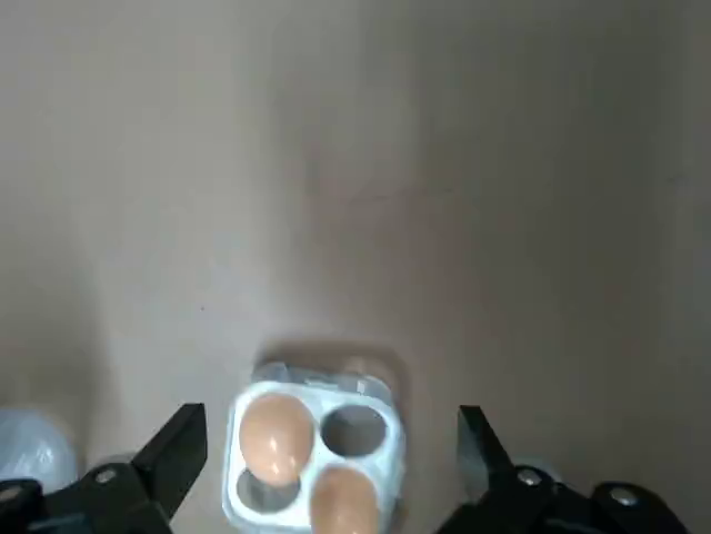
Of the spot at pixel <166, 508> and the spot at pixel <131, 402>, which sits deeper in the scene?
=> spot at pixel <131, 402>
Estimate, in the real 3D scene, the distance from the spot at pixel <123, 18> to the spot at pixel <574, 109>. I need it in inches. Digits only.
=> 10.3
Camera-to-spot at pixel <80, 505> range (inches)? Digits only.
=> 3.5
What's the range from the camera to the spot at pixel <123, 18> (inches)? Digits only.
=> 9.5
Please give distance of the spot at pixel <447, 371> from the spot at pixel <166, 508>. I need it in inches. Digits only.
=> 7.9
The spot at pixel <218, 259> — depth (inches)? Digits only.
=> 10.5
